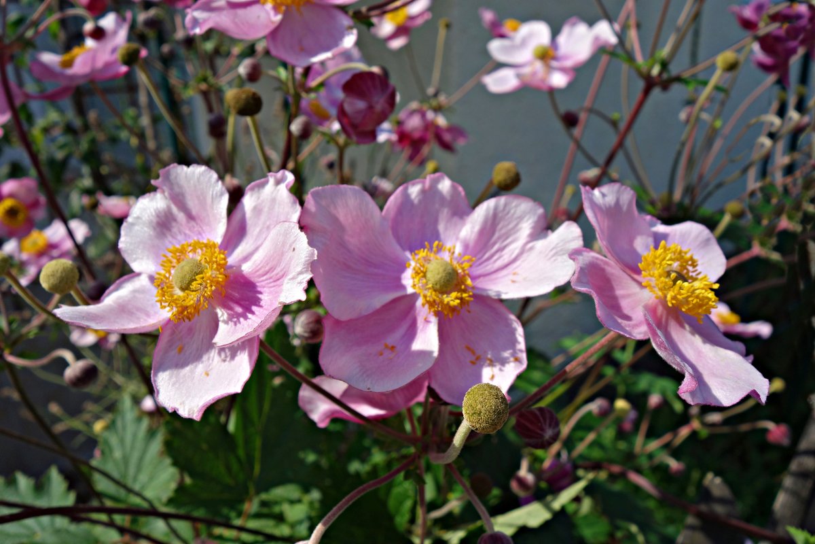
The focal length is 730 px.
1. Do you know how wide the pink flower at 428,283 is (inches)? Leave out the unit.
2.2
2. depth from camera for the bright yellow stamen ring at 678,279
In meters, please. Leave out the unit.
0.165
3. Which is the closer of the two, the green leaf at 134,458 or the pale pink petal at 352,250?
pale pink petal
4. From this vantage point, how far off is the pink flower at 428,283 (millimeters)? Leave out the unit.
164
